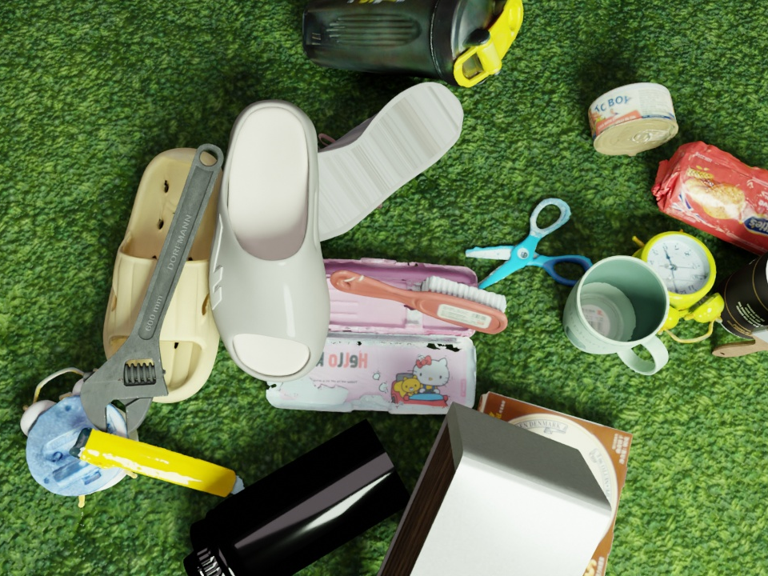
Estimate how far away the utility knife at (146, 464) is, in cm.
65.7
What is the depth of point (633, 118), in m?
0.742
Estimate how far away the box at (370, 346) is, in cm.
72.0
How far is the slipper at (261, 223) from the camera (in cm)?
66.3
